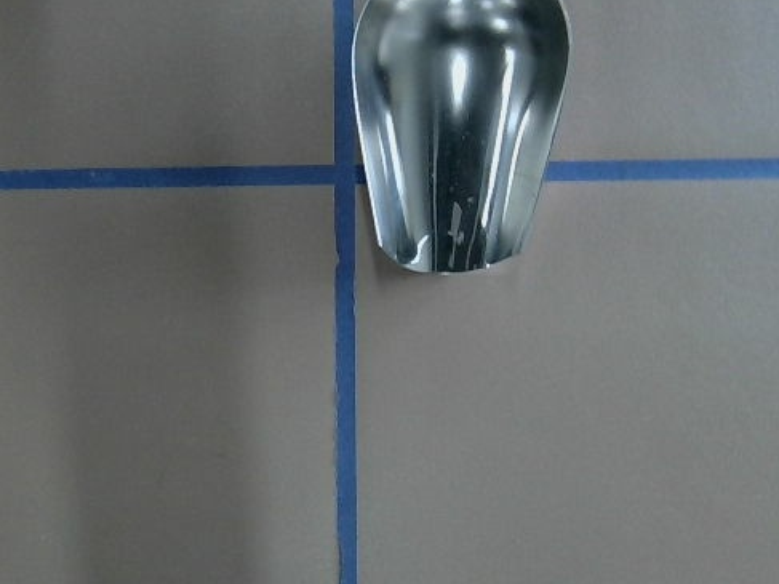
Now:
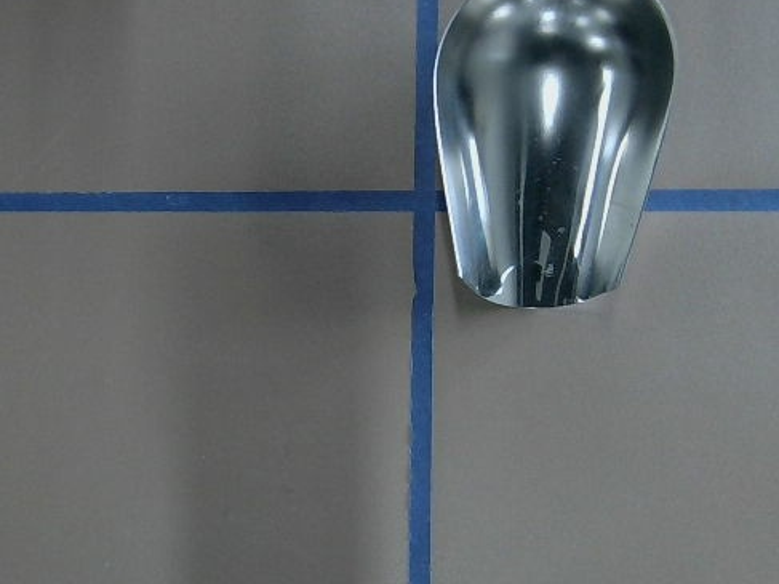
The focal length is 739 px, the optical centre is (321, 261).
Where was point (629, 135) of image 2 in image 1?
[530, 110]
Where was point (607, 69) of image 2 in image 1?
[509, 49]
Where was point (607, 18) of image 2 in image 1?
[509, 1]
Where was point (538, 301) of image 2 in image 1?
[450, 267]
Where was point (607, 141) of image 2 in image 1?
[510, 117]
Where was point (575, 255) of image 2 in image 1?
[483, 223]
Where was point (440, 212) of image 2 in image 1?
[360, 184]
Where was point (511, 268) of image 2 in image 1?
[426, 236]
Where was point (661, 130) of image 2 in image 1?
[558, 106]
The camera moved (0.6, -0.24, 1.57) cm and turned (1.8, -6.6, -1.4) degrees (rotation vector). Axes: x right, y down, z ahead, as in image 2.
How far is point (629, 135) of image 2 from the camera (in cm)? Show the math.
In image 1: (530, 110)
Lens distortion: small
With the camera's turn undone = (530, 110) rotated by (-1.8, 6.6, 1.4) degrees = (627, 135)
Parallax in x = 627 − 629 = -2 px, too small to triangulate
Estimated depth ≈ 30.7 cm
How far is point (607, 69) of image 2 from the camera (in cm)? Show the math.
In image 1: (509, 49)
Lens distortion: small
With the camera's turn undone = (509, 49) rotated by (-1.8, 6.6, 1.4) degrees = (606, 72)
Parallax in y = 72 − 69 = 3 px, too small to triangulate
Estimated depth ≈ 30.4 cm
